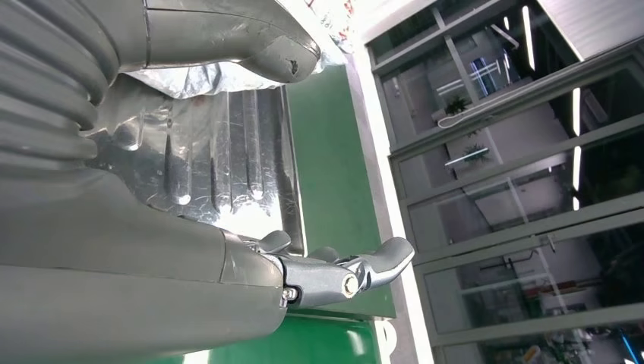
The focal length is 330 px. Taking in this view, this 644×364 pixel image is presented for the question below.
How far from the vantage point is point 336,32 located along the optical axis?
59.1 centimetres

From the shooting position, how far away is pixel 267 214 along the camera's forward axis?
315 mm

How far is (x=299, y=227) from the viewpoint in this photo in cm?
34.0

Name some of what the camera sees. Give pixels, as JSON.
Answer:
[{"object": "tray", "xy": [220, 151]}]
